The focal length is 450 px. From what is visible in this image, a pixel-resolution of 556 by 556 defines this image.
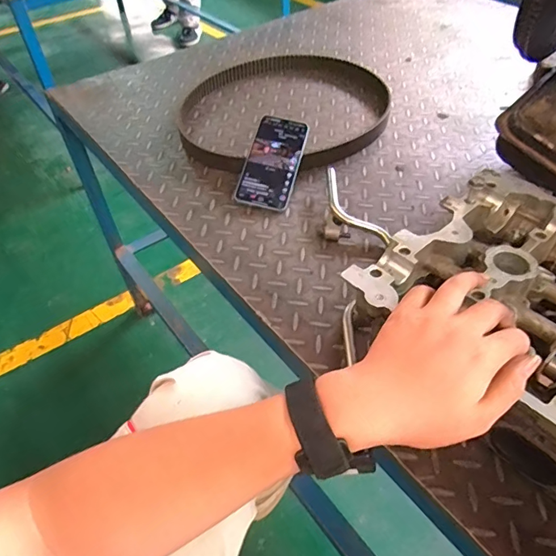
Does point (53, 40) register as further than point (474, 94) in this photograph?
Yes

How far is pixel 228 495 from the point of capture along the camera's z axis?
293 millimetres

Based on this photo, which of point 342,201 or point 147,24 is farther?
point 147,24

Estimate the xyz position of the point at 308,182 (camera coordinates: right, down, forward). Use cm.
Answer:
(4.5, -14.1, 67.0)

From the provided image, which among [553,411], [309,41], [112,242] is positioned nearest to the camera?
[553,411]

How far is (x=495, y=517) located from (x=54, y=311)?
1.269 m

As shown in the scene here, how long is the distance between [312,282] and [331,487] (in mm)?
632

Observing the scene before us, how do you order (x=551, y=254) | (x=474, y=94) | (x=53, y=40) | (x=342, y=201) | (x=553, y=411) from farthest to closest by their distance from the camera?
(x=53, y=40) > (x=474, y=94) > (x=342, y=201) > (x=551, y=254) > (x=553, y=411)

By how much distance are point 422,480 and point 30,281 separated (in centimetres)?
136.4

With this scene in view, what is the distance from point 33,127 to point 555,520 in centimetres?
215.6

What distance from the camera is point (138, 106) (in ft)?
2.640

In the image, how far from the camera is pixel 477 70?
0.857 m

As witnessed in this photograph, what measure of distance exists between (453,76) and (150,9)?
1955 millimetres

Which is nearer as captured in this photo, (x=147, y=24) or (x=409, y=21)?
(x=409, y=21)

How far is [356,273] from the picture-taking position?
15.11 inches

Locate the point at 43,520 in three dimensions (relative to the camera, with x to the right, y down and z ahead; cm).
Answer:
(-14.6, 15.1, 28.3)

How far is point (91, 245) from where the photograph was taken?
1.481 metres

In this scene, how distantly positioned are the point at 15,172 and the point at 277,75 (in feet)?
4.536

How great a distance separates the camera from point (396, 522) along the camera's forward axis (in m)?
0.950

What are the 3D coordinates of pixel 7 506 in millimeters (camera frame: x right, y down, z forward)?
(-170, 144, 286)

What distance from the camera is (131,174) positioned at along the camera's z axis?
690 mm

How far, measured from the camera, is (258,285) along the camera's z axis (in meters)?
0.546

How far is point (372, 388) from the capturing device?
299 mm
